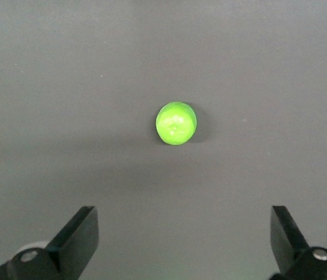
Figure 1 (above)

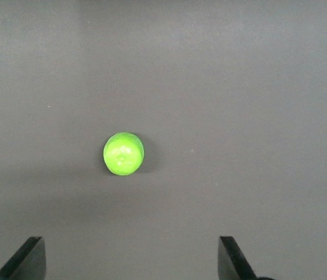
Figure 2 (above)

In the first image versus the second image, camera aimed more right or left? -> left
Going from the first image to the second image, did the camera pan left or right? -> right
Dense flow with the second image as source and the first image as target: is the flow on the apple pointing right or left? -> right
